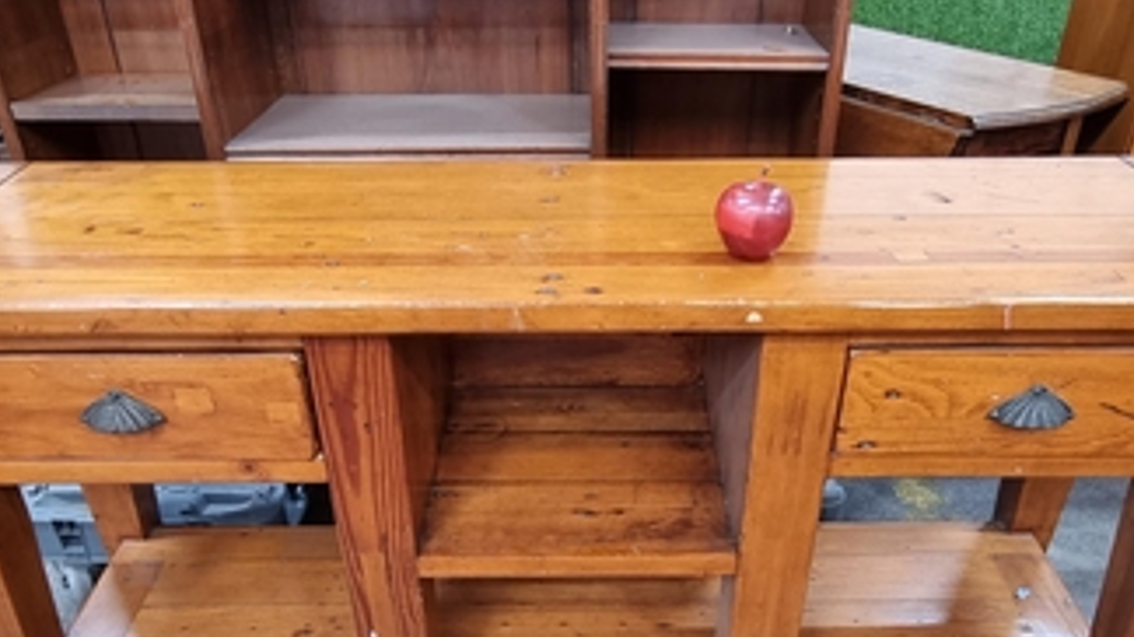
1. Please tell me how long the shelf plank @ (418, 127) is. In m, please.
0.5 m
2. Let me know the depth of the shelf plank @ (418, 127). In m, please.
1.7 m
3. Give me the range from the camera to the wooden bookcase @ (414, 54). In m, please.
1.9 m
